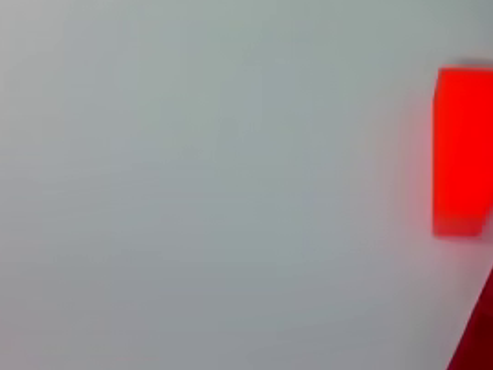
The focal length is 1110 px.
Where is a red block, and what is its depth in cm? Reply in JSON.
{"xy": [490, 118], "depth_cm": 22.9}
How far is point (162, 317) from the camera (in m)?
0.224
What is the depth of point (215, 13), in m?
0.251
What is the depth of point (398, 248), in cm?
23.3
